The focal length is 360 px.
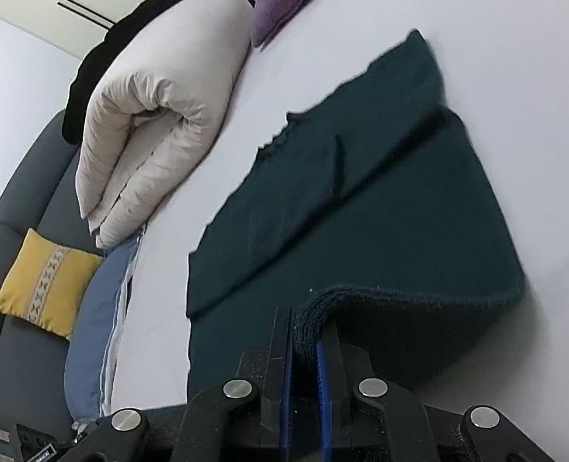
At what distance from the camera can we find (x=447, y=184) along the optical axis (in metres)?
0.279

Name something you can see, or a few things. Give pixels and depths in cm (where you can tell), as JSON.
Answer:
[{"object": "blue pillow", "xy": [96, 317], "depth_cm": 117.0}, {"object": "rolled beige duvet", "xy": [155, 107]}, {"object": "yellow cushion", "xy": [44, 281], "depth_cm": 134.1}, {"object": "grey sofa", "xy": [21, 224], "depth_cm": 152.5}]

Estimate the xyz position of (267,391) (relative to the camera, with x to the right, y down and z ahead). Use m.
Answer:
(-0.005, 0.039, 0.082)

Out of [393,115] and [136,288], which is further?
[136,288]

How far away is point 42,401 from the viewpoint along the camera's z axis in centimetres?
117.1

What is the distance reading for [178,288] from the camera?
2.436ft

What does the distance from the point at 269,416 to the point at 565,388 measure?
0.193m

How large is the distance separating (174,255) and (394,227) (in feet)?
2.134

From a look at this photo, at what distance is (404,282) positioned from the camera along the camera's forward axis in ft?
0.928

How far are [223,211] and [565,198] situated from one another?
55.3 cm

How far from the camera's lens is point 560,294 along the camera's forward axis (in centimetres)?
17.5

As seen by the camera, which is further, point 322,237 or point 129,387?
point 129,387

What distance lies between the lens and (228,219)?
61.1 cm

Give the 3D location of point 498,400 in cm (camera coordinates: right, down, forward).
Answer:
(13.7, 11.1, 18.3)

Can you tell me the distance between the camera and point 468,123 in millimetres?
281

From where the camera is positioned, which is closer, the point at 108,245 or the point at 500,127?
the point at 500,127

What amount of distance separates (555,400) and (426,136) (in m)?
0.257

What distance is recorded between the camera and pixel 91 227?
138.0 cm
